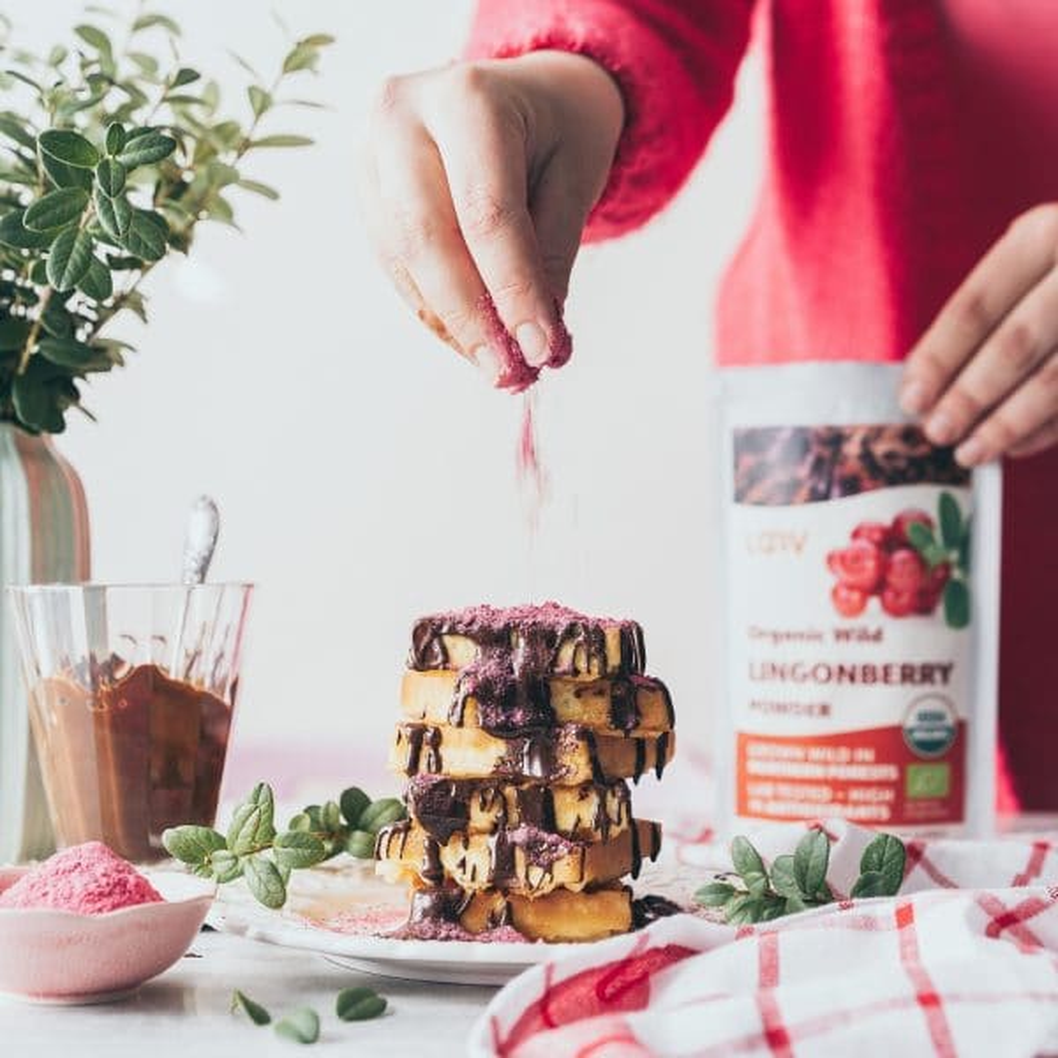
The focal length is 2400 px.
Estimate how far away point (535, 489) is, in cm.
98.3
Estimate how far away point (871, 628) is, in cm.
106.3
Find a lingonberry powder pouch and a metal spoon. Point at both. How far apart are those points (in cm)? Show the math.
Lingonberry powder pouch: pixel (852, 607), depth ≈ 106.0 cm
Metal spoon: pixel (194, 566), depth ≈ 101.9 cm
Offset in the image plane ≈ 28.6 cm
Depth offset = 106.0 − 101.9 = 4.1 cm
Total distance = √(offset in the image plane² + depth offset²) = √(28.6² + 4.1²) = 28.9 cm
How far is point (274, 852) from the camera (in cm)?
83.4
